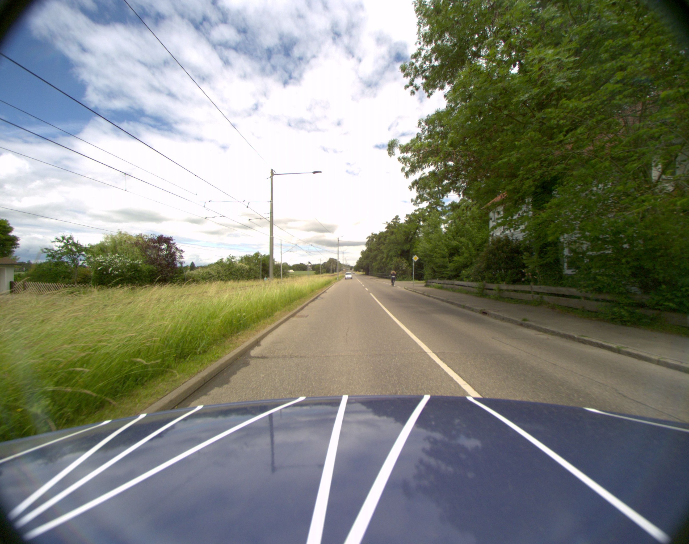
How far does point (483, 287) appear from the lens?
543 inches

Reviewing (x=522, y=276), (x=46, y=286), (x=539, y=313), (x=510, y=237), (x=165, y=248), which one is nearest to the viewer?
(x=539, y=313)

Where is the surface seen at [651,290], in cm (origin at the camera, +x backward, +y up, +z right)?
(-609, -40, 769)

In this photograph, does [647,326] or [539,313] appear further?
[539,313]

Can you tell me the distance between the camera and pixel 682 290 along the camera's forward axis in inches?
210

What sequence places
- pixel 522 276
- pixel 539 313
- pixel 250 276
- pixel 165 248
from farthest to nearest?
pixel 250 276, pixel 165 248, pixel 522 276, pixel 539 313

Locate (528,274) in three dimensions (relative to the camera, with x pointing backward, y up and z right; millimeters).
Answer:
(-11790, -9, 8916)

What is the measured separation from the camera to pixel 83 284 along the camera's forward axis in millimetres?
25530

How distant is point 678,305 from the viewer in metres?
5.39

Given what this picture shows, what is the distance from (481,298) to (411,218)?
1556 inches

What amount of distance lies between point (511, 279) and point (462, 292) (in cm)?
334

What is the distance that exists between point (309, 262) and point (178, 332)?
74.0 feet

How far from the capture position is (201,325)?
5032 millimetres

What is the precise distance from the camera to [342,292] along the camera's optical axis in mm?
19907

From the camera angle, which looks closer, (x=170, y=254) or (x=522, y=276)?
(x=522, y=276)

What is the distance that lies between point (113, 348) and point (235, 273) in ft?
147

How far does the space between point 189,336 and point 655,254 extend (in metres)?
10.3

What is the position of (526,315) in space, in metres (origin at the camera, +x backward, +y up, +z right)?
(-8.33, -1.39, 6.21)

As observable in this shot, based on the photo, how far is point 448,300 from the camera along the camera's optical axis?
42.6ft

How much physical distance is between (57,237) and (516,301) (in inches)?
1435

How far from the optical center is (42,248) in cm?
2174

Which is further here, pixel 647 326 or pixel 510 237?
pixel 510 237

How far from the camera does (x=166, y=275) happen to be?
2735 centimetres
